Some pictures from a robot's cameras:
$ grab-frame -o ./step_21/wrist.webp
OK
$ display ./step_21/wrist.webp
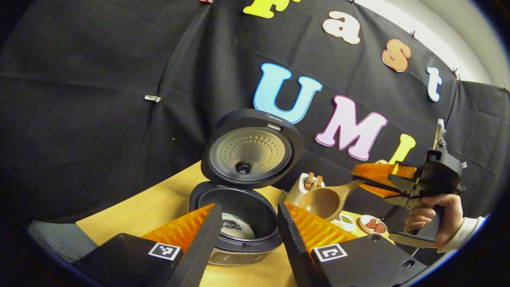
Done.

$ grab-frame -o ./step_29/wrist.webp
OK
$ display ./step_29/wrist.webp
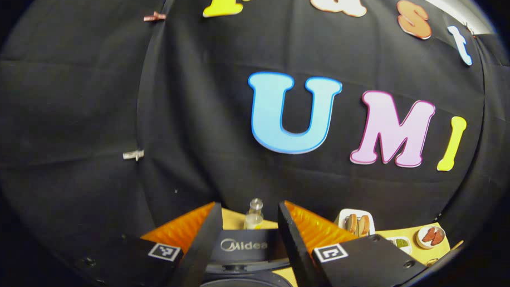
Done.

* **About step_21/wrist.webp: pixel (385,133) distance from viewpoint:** 0.83 m
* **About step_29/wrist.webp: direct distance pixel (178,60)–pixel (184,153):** 0.46 m
